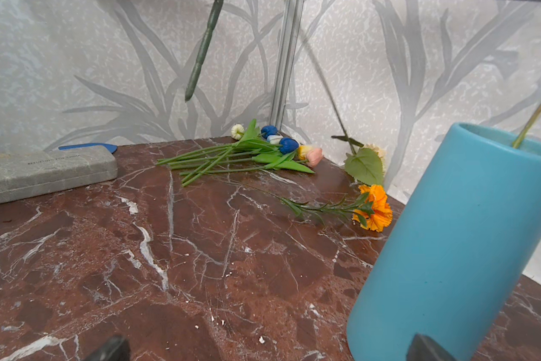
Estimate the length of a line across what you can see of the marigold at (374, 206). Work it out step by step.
Physical span ≈ 7.2 cm
Edge pixels: (369, 229), (379, 185)
Span in pixels = √((379 - 369)² + (229 - 185)²) = 45 px
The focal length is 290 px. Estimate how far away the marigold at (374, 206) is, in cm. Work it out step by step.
Depth = focal length × physical span / span in pixels = 290 × 7.2 / 45 = 46.4 cm
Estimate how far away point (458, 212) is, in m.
0.19
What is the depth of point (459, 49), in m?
0.51
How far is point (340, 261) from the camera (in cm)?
40.3
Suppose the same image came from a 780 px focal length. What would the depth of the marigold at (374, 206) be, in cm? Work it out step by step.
Depth = focal length × physical span / span in pixels = 780 × 7.2 / 45 = 124.8 cm
